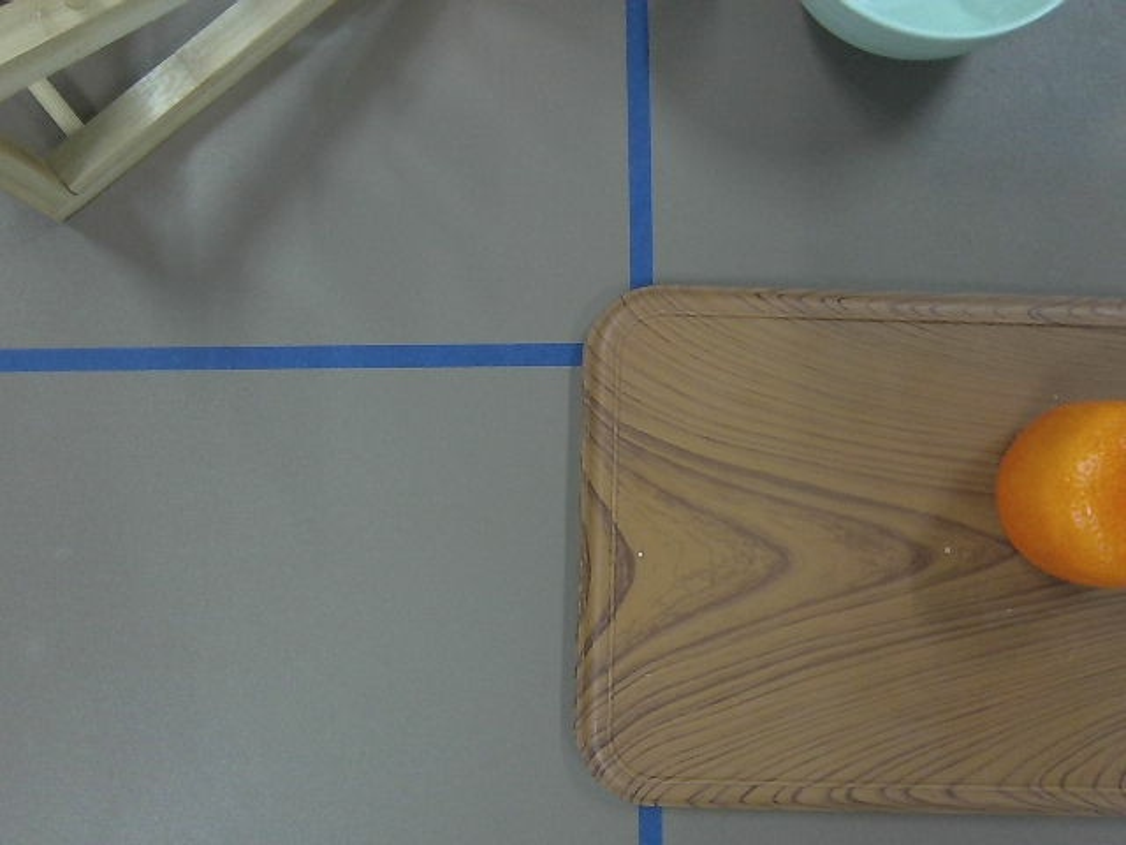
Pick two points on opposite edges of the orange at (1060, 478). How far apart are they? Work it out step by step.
Actual size ≈ 6.7 cm
Opposite edges: (1060, 405), (1060, 580)
Size in pixels = 580 − 405 = 175 px
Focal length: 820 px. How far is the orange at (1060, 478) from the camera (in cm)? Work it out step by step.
Distance = focal length × actual size / size in pixels = 820 × 6.7 / 175 = 31.4 cm
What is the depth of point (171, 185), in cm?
36.1
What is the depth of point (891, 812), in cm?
34.1
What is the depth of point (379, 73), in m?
0.365
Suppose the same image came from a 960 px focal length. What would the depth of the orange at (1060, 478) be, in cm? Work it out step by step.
Distance = focal length × actual size / size in pixels = 960 × 6.7 / 175 = 36.8 cm
